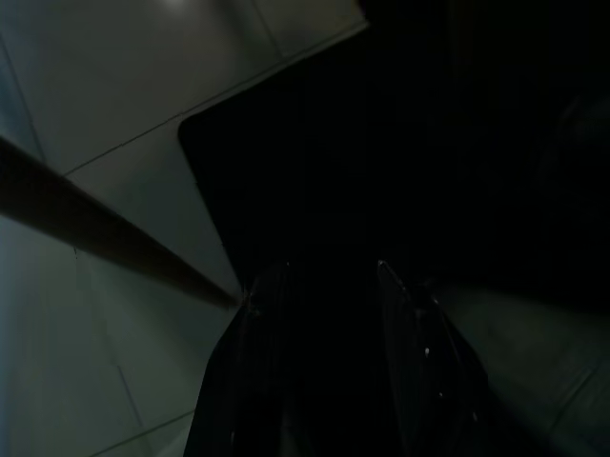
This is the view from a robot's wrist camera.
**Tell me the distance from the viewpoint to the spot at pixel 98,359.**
Close to 30.3 in.

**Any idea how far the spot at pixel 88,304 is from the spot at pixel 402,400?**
Roughly 33.9 in.

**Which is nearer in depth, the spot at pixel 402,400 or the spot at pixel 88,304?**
The spot at pixel 402,400, by the look of it.

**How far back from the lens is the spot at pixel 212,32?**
It's about 33.4 in away.

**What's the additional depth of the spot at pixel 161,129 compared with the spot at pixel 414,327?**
Estimated 29.6 in.

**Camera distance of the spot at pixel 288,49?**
Its depth is about 32.6 in.

